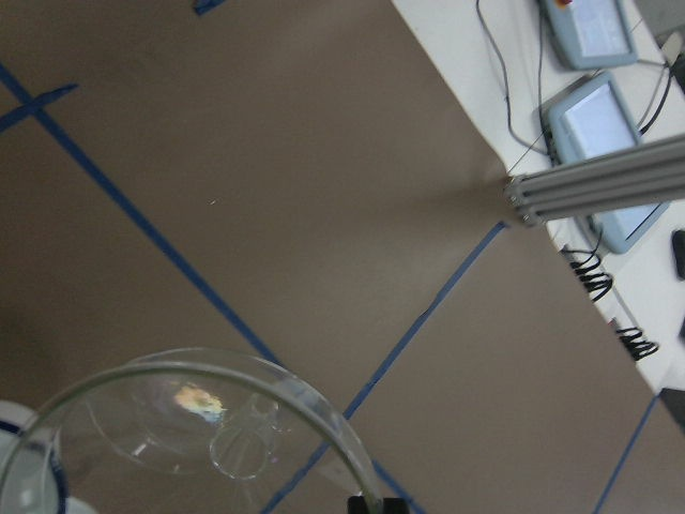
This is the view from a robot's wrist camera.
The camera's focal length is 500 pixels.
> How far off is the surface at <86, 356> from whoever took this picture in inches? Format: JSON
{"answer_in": 16.0}
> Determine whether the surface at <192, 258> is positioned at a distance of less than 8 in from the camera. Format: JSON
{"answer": false}
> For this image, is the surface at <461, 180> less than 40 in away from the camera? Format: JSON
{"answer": true}
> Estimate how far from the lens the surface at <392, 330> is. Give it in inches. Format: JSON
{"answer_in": 21.7}
